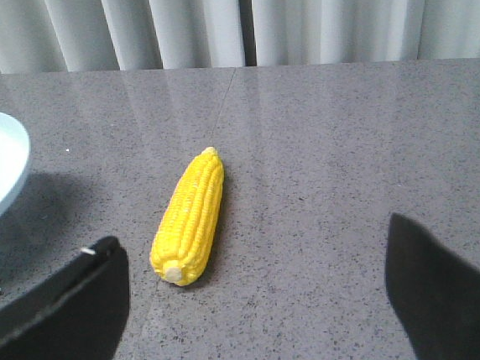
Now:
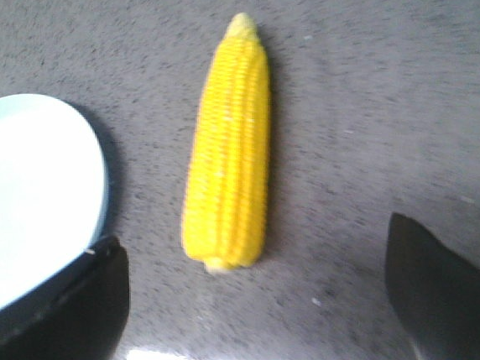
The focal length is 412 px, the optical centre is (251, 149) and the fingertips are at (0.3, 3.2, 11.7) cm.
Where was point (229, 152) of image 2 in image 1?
[193, 202]
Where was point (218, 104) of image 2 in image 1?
[190, 179]
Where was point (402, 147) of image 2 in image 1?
[306, 222]
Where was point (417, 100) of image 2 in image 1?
[317, 200]
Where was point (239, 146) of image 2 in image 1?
[201, 200]
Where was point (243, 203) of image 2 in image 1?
[199, 229]
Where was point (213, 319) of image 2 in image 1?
[159, 325]
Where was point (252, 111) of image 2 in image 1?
[211, 186]
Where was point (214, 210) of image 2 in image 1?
[179, 227]
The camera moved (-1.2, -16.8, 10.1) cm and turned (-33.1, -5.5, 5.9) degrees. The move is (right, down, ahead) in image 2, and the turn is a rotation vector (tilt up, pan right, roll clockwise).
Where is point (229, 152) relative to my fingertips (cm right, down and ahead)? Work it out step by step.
Same point in image 1: (193, 202)
Lens distortion: small
Without the rotation = (193, 202) rotated by (33.1, 5.5, -5.9) degrees = (223, -45)
Parallax in y = -45 − 152 = -197 px
Pixels from centre = -45 − 149 = -194 px
Depth = (focal length × move down − pixels from centre × move ahead) / parallax = (412 × (-16.8) − (-194) × 10.1) / (-197) = (-6921.6 − (-1959.4)) / (-197) = -4962.2 / (-197) = 25.2 cm
Right of the camera = (x − centre x) × depth / focal length = (229 − 251) × 25.2 / 412 = -1.3 cm
Down from the camera = (y − centre y) × depth / focal length = (152 − 149) × 25.2 / 412 = 0.2 cm
Offset = (right, down, depth) − fingertips = (-1.3, 0.2, 25.2) − (0.3, 3.2, 11.7) = (-1.6, -3.0, 13.5) cm
Between the fingers? no
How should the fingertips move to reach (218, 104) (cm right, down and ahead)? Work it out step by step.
Same point in image 1: (190, 179)
Lens distortion: small
Without the rotation = (190, 179) rotated by (33.1, 5.5, -5.9) degrees = (216, -72)
Parallax in y = -72 − 104 = -176 px
Pixels from centre = -72 − 149 = -221 px
Depth = (focal length × move down − pixels from centre × move ahead) / parallax = (412 × (-16.8) − (-221) × 10.1) / (-176) = (-6921.6 − (-2232.1)) / (-176) = -4689.5 / (-176) = 26.6 cm
Right of the camera = (x − centre x) × depth / focal length = (218 − 251) × 26.6 / 412 = -2.1 cm
Down from the camera = (y − centre y) × depth / focal length = (104 − 149) × 26.6 / 412 = -2.9 cm
Offset = (right, down, depth) − fingertips = (-2.1, -2.9, 26.6) − (0.3, 3.2, 11.7) = (-2.4, -6.1, 14.9) cm
Between the fingers? no
